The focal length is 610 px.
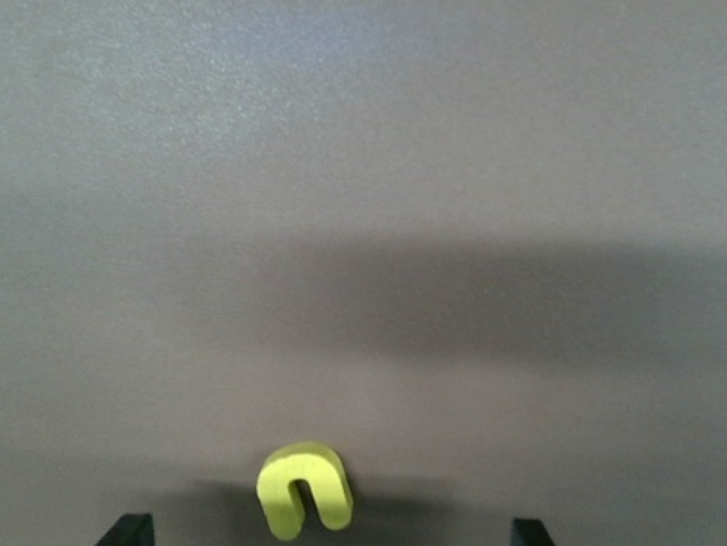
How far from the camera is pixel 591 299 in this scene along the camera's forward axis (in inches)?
6.09

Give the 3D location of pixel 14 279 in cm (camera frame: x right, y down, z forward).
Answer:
(-9.3, 0.2, 16.2)

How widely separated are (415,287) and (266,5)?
0.253ft

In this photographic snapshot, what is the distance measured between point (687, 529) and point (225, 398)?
13.4cm

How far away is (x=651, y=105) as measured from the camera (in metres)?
0.147

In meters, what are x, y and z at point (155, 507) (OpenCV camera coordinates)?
(-0.060, 0.067, 0.170)

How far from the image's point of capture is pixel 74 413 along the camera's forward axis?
16.7 centimetres

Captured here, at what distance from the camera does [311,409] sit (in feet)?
0.536

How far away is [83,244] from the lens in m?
0.160

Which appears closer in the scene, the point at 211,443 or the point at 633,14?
the point at 633,14

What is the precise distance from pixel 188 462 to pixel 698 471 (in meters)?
0.141

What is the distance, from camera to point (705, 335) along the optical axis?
154 millimetres

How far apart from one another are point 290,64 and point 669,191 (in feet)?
0.324

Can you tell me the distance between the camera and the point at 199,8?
0.491 feet

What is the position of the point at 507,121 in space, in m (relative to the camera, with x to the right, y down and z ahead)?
(0.035, -0.037, 0.149)

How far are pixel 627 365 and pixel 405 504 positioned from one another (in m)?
0.071

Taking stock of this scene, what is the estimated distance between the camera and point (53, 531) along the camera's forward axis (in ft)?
0.569

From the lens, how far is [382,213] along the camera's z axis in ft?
0.506

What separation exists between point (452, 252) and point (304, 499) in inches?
3.18
